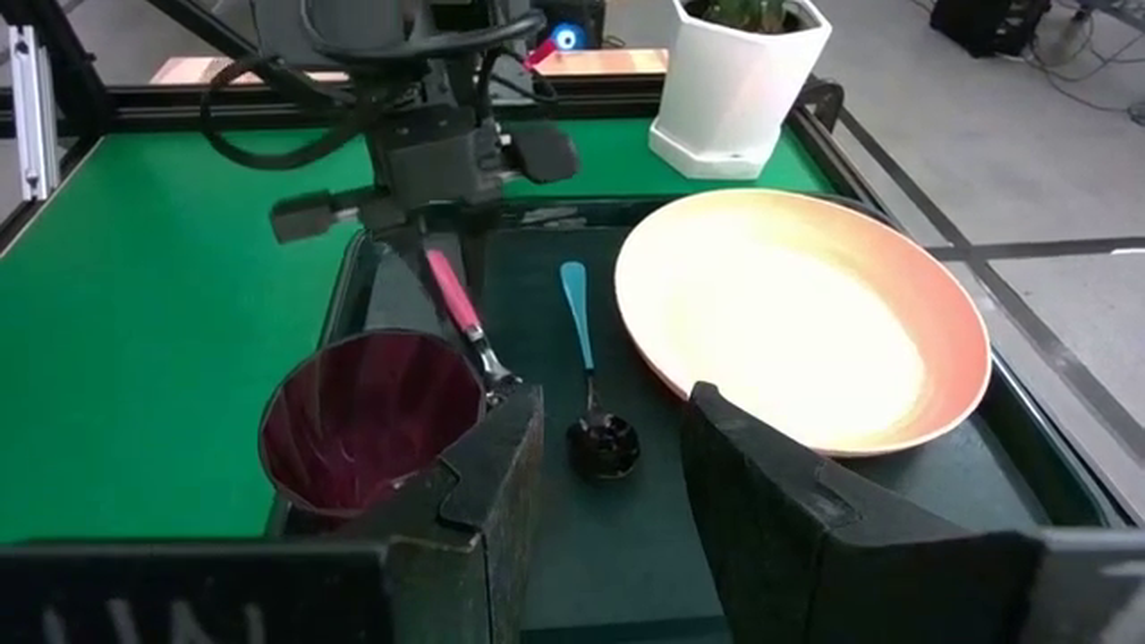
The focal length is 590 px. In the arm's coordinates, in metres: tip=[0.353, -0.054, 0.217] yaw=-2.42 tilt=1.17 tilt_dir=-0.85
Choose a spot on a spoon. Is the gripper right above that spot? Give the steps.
Spoon: pixel (605, 446)
Spot straight below the gripper: below the picture
Error right in the picture: about 0.013 m
Error up in the picture: about 0.128 m
Picture right, in the arm's axes = (cos(yaw), sin(yaw)) = (cos(-2.42), sin(-2.42)) = (-0.751, -0.661)
Picture up, in the arm's axes = (-sin(yaw), cos(yaw)) = (0.661, -0.751)
Move = error right * picture right + error up * picture up = 0.013 * (-0.751, -0.661) + 0.128 * (0.661, -0.751) = (0.075, -0.105) m
New position = tip + move = (0.353, -0.054) + (0.075, -0.105) = (0.428, -0.159) m
Distance to move = sqrt(0.075^2 + (-0.105)^2) = 0.129 m
Lined up (within 0.02 m)? 0.129 >= 0.02, so no
